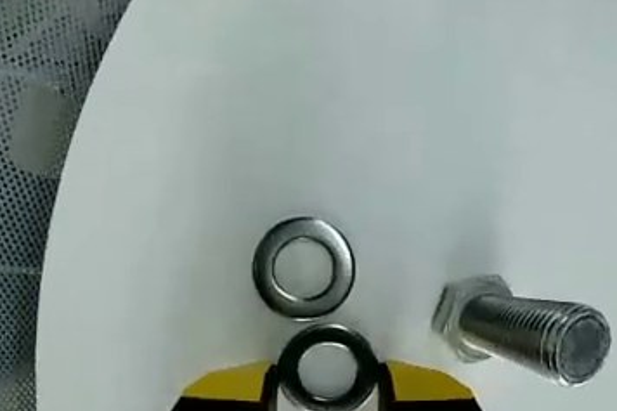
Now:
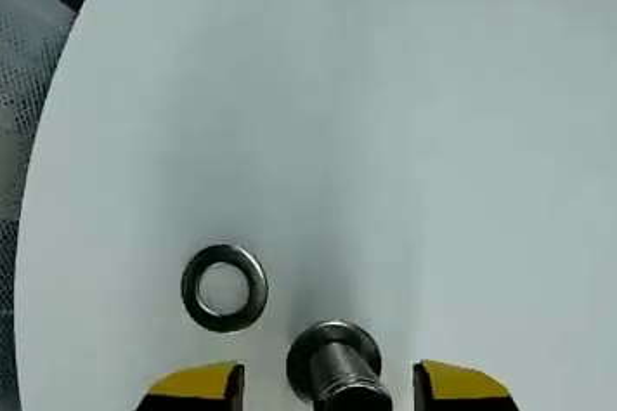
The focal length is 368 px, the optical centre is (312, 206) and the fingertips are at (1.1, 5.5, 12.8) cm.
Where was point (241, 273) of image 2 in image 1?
[324, 252]
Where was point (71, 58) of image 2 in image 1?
[137, 15]
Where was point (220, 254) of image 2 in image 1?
[302, 228]
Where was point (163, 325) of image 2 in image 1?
[217, 308]
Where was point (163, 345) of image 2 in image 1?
[214, 331]
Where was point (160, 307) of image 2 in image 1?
[216, 289]
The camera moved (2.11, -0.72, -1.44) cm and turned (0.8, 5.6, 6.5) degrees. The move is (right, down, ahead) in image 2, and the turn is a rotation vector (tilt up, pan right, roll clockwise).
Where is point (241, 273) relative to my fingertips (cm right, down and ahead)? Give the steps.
In image 1: (324, 252)
Lens distortion: small
With the camera's turn undone = (324, 252) rotated by (-0.8, -5.6, -6.5) degrees = (294, 258)
Parallax in x = 294 − 241 = 53 px
Pixels from centre = 294 − 312 = -18 px
Depth = (focal length × move right − pixels from centre × move ahead) / parallax = (368 × 2.11 − (-18) × (-1.44)) / 53 = (776.48 − 25.92) / 53 = 750.56 / 53 = 14.2 cm
Right of the camera = (x − centre x) × depth / focal length = (241 − 312) × 14.2 / 368 = -2.7 cm
Down from the camera = (y − centre y) × depth / focal length = (273 − 206) × 14.2 / 368 = 2.6 cm
Offset = (right, down, depth) − fingertips = (-2.7, 2.6, 14.2) − (1.1, 5.5, 12.8) = (-3.8, -2.9, 1.4) cm
Would closing now pinch that exact spot? no
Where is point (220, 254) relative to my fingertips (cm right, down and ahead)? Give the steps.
In image 1: (302, 228)
Lens distortion: small
With the camera's turn undone = (302, 228) rotated by (-0.8, -5.6, -6.5) degrees = (269, 236)
Parallax in x = 269 − 220 = 49 px
Pixels from centre = 269 − 312 = -43 px
Depth = (focal length × move right − pixels from centre × move ahead) / parallax = (368 × 2.11 − (-43) × (-1.44)) / 49 = (776.48 − 61.92) / 49 = 714.56 / 49 = 14.6 cm
Right of the camera = (x − centre x) × depth / focal length = (220 − 312) × 14.6 / 368 = -3.6 cm
Down from the camera = (y − centre y) × depth / focal length = (254 − 206) × 14.6 / 368 = 1.9 cm
Offset = (right, down, depth) − fingertips = (-3.6, 1.9, 14.6) − (1.1, 5.5, 12.8) = (-4.7, -3.6, 1.8) cm
Would closing now pinch that exact spot? no
